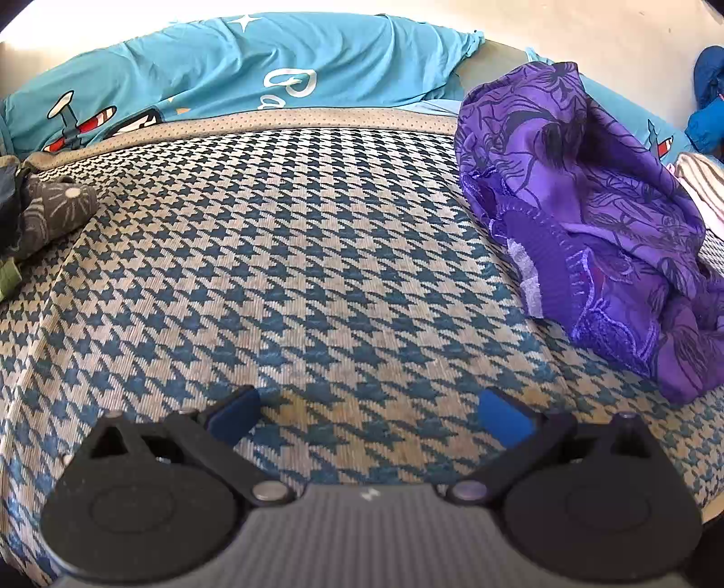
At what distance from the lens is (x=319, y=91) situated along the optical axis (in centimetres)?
38.9

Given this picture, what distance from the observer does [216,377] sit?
154mm

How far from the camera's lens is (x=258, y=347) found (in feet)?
0.552

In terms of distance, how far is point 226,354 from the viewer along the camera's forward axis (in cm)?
16.4

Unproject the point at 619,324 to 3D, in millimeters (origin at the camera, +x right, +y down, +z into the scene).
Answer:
(144, 7, 156)

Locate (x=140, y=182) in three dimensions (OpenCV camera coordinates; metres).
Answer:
(-0.241, -0.137, 0.276)

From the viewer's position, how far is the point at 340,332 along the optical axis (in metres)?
0.181

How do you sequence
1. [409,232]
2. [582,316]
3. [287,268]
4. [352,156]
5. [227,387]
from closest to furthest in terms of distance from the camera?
[227,387] → [582,316] → [287,268] → [409,232] → [352,156]

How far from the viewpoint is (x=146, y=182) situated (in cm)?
27.6

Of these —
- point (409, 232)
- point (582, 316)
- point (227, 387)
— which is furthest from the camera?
point (409, 232)

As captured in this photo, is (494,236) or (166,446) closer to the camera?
(166,446)

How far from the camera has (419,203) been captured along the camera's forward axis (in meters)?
0.285

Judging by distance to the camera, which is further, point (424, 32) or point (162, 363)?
point (424, 32)

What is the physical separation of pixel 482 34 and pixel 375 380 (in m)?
0.520

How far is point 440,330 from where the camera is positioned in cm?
19.0

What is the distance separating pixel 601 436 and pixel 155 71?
0.580 metres

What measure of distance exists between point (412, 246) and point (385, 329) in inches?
3.33

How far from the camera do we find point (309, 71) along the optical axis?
0.369m

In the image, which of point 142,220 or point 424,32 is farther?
point 424,32

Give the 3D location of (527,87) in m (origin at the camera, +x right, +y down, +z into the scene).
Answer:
(0.144, -0.206, 0.233)

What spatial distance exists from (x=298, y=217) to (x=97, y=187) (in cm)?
26.0

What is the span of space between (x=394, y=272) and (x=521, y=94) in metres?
0.208

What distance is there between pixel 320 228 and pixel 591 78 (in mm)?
692
